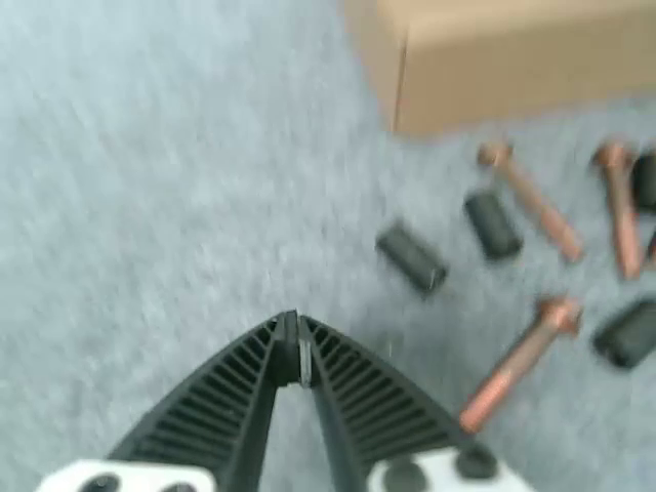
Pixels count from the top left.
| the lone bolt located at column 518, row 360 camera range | 20 cm |
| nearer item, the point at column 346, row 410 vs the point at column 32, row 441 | the point at column 346, row 410 |
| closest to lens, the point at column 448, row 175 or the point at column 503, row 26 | the point at column 503, row 26 |
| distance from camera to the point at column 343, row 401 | 9 cm |
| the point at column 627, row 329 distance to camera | 20 cm |
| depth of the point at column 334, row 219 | 25 cm |
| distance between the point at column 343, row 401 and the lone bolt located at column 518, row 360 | 13 cm |
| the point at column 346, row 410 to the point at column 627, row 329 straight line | 16 cm |
